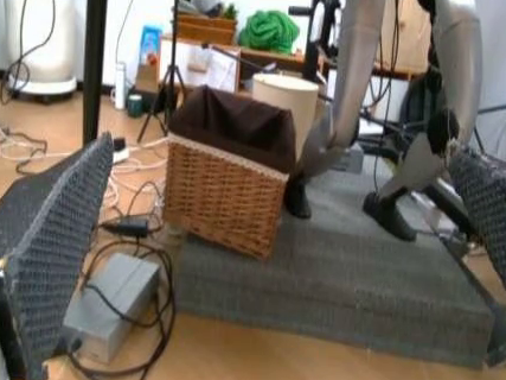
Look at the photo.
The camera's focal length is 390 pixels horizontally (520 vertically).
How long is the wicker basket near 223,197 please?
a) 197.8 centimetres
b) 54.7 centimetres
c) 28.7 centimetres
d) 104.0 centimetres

c)

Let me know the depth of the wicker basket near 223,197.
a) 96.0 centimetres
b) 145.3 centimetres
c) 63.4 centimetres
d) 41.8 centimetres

a)

